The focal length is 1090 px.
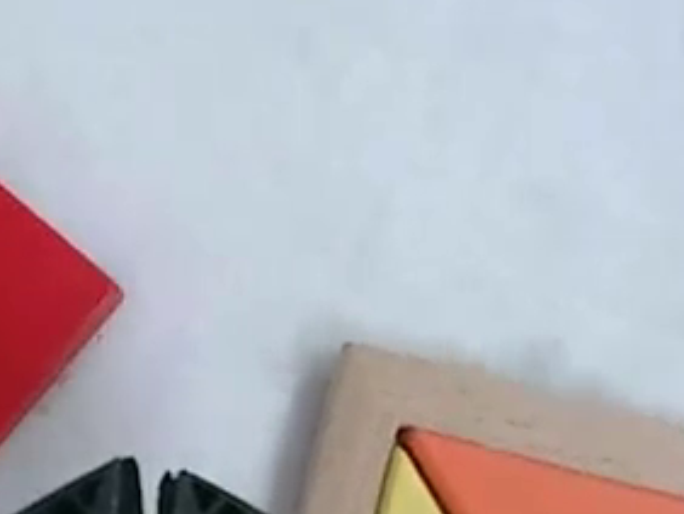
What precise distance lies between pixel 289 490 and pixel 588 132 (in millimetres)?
72

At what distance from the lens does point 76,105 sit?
177 millimetres

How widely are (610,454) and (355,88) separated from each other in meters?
0.068

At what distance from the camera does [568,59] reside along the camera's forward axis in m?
0.181

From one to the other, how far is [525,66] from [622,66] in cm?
1.5

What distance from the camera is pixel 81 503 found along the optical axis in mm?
118

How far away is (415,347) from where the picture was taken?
16.9 cm

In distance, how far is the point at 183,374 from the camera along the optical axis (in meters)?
0.168

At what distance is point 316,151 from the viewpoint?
0.176 meters

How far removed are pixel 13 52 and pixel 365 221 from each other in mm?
65

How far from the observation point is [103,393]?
0.167 meters

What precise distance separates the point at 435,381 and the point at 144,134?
61 mm

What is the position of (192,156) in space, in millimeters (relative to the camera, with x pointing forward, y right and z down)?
(175, -24, -16)

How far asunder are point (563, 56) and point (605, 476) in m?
0.066

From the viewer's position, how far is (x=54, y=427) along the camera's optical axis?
166 millimetres

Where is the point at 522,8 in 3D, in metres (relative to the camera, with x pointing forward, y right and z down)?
(0.182, 0.028, -0.039)

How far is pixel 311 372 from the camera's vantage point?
6.61 inches

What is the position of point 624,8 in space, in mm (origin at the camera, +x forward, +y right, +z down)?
(183, 44, -39)
